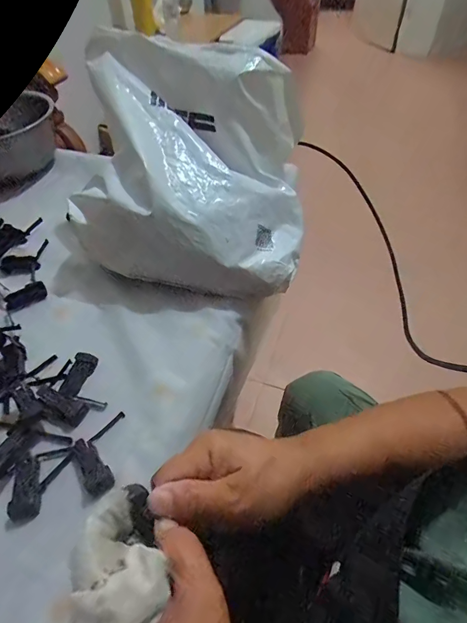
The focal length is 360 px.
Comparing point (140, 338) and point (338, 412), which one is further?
point (338, 412)

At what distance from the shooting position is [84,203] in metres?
0.42

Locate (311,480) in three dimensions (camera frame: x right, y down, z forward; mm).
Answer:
(53, 115, 245)

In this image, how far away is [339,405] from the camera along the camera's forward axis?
45.0cm

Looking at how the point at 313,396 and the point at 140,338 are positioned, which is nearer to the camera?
the point at 140,338

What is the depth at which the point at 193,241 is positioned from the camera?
0.39 metres

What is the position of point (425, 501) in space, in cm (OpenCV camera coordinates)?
(12.5, 12.3, 23.3)

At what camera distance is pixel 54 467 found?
0.32 metres

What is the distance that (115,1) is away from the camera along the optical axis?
5.279 ft

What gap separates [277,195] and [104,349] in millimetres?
281

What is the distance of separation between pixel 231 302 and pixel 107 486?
0.741 ft

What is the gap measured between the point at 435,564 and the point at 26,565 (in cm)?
28.2

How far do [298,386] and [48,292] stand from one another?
343 millimetres

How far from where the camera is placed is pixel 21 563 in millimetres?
275

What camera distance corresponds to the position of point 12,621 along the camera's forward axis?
0.25 meters

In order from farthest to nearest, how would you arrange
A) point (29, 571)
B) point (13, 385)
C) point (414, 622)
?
1. point (13, 385)
2. point (29, 571)
3. point (414, 622)

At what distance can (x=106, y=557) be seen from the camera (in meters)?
0.19

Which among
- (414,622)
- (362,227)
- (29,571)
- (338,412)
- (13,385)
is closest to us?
(414,622)

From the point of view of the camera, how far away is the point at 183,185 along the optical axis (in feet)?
1.32

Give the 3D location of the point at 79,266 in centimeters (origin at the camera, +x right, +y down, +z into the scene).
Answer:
(-20.1, -5.9, 47.0)

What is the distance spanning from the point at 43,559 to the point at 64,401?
125mm

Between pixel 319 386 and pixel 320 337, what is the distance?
1.999 feet
